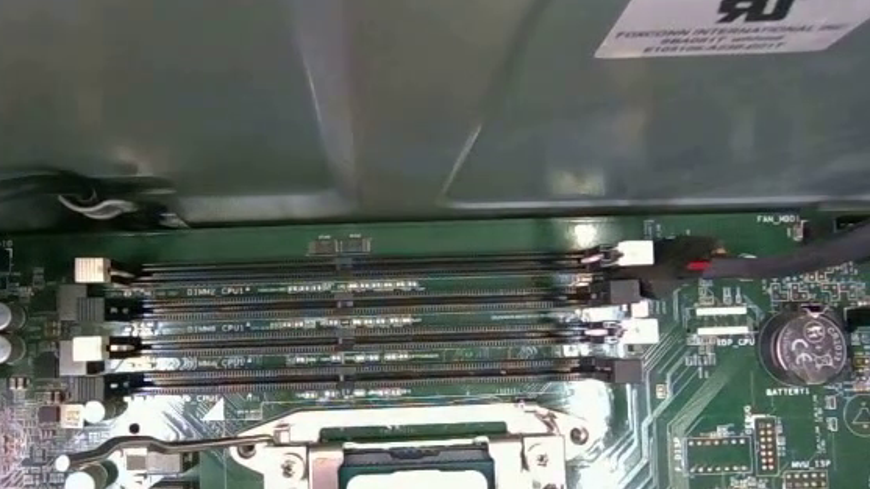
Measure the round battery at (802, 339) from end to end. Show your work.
True size ≈ 2.2 cm
Edge pixels: (802, 305), (802, 385)
Size in the image = 385 - 305 = 80 px
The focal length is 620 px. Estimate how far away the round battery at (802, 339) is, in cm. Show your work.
Depth = focal length * true size / size in the image = 620 * 2.2 / 80 = 17.1 cm
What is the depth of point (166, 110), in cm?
10.1
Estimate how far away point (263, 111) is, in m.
0.10
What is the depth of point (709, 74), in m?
0.09
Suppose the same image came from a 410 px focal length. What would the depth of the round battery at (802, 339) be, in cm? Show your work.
Depth = focal length * true size / size in the image = 410 * 2.2 / 80 = 11.3 cm
